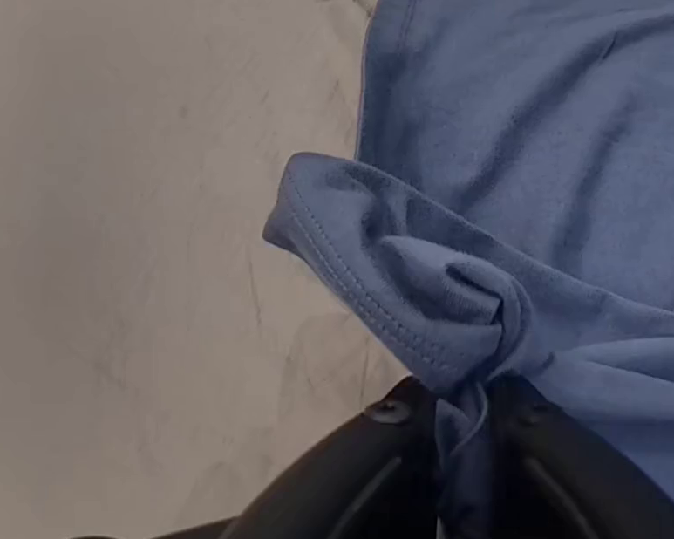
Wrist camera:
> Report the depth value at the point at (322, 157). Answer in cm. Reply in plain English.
From where the picture was taken, the point at (322, 157) is about 15.8 cm away.
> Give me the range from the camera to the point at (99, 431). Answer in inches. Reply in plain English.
The depth of the point at (99, 431) is 6.7 in.
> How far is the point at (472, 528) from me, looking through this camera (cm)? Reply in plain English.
Seen from the camera, the point at (472, 528) lies at a depth of 9.6 cm.
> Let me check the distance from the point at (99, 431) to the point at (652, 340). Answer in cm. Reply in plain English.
The point at (652, 340) lies at a distance from the point at (99, 431) of about 19.1 cm.
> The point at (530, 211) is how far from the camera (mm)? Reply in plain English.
The estimated depth of the point at (530, 211) from the camera is 174 mm.
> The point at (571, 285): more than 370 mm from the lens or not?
No.
